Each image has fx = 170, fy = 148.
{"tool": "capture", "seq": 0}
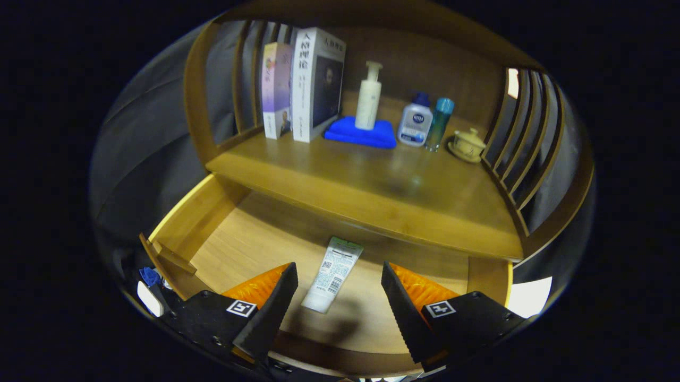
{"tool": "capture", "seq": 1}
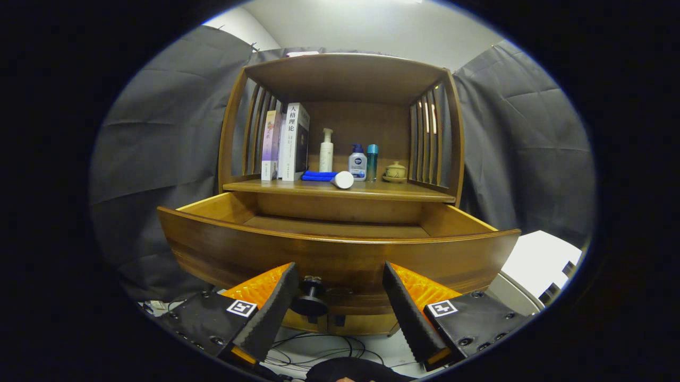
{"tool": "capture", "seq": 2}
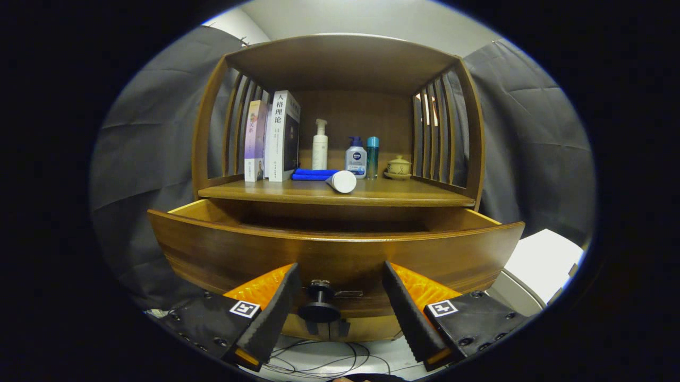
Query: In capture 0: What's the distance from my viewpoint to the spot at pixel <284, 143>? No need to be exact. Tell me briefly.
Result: 0.29 metres from the camera.
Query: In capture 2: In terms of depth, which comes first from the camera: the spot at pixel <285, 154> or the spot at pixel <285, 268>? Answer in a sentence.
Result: It looks like the spot at pixel <285, 268> is nearer.
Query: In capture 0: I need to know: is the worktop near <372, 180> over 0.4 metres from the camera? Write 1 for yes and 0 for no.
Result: 0
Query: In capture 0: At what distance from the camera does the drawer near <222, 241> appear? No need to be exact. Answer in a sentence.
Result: It's 0.24 metres away.
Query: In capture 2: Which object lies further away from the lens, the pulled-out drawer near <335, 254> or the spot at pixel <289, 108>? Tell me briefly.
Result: The spot at pixel <289, 108>, I'd say.
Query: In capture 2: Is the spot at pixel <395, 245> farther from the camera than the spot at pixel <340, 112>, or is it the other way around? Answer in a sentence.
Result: The spot at pixel <340, 112> is deeper.
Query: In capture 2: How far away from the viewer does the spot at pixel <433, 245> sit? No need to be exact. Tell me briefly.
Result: 0.14 metres from the camera.
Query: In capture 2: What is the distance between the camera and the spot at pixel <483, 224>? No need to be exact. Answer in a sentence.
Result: I'd say 0.20 metres.
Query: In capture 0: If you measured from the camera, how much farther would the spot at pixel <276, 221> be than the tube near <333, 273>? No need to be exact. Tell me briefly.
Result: Close to 0.07 metres.
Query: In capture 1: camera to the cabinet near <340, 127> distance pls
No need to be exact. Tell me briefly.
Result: Somewhere near 0.63 metres.
